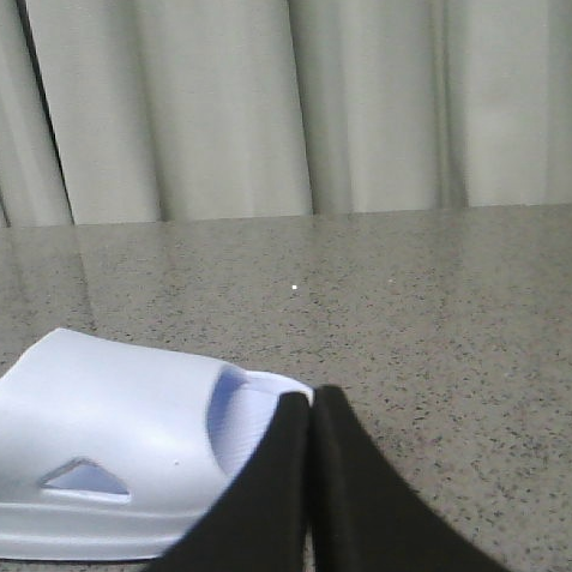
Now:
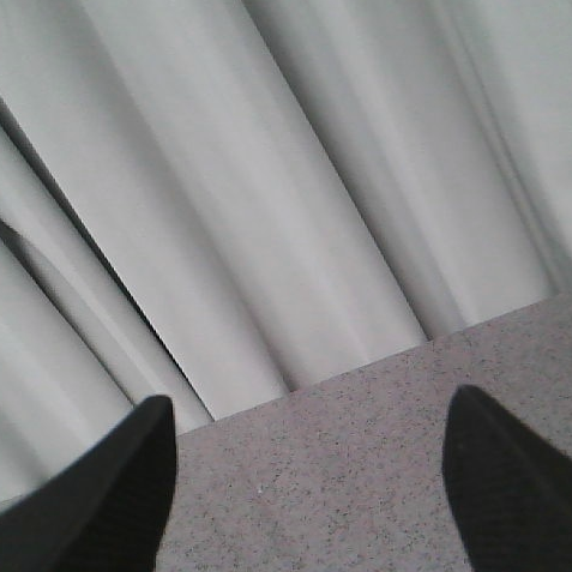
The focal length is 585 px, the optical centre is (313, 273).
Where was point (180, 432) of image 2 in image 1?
[36, 223]
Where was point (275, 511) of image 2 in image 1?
[107, 281]
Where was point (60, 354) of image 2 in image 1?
out of view
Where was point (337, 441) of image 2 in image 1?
[194, 253]
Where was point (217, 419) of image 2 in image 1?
[78, 223]
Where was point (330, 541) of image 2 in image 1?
[153, 302]
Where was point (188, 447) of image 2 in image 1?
[37, 236]
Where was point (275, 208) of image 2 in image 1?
[214, 22]
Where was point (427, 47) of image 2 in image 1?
out of view
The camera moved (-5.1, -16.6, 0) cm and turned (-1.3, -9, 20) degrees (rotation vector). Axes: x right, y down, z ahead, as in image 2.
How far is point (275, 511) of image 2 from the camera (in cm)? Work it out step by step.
Same point in image 1: (107, 281)
Lens distortion: small
Without the rotation = (107, 281) rotated by (1.3, 9, -20) degrees = (216, 320)
Disparity in y = 320 - 511 = -191 px
Pixels from centre = 320 - 273 = 47 px
Depth = (focal length × move down - pixels from centre × move ahead) / disparity = (585 × (-16.6) - 47 × 0) / (-191) = (-9711 - 0) / (-191) = -9711 / (-191) = 50.8 cm
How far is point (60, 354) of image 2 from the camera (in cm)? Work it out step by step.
Same point in image 1: out of view, so can't triangulate
Depth ≈ 66.8 cm
